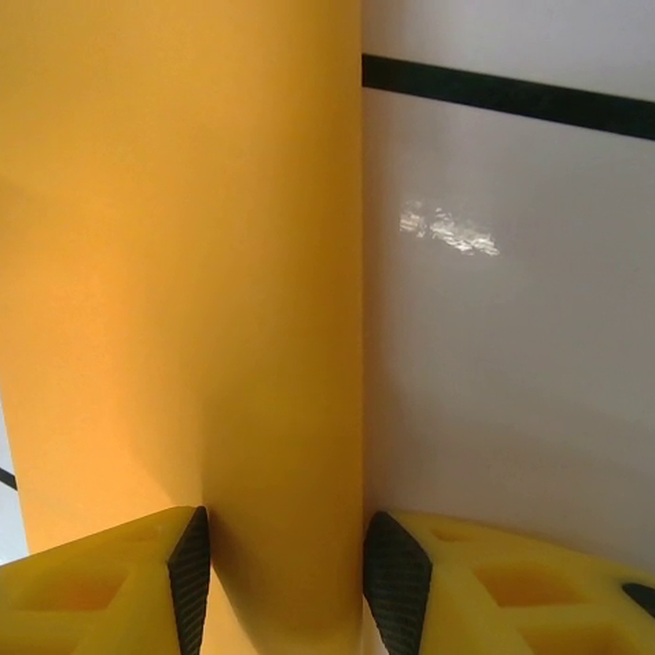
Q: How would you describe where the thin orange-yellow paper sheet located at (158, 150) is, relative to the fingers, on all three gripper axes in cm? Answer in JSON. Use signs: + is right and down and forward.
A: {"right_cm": -2.1, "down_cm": -6.1, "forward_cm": 1.6}
